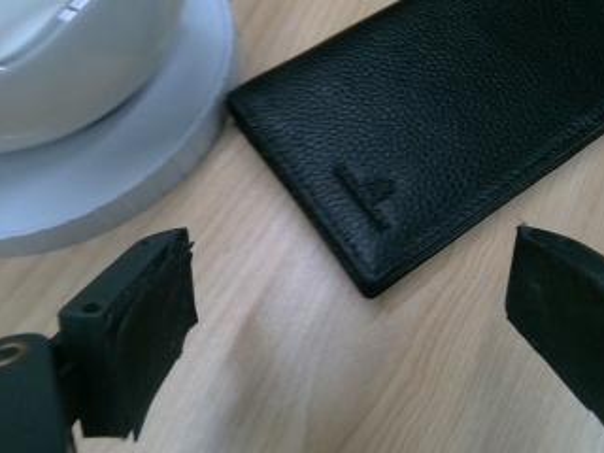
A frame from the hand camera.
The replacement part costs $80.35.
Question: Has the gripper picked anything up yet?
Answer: No, the gripper's jaws are open and don't appear to be holding anything.

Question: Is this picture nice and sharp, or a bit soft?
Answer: It's a bit soft and grainy, though the main shapes are still clear.

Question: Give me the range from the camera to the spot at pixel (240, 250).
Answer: About 149mm.

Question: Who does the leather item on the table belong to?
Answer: I can't tell who owns it from the photo.

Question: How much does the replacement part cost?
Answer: The replacement part costs $80.35.

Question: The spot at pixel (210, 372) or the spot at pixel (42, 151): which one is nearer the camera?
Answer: The spot at pixel (210, 372).

